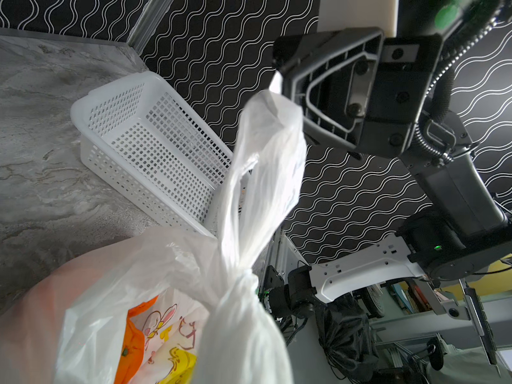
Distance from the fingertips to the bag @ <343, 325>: 0.042 m.
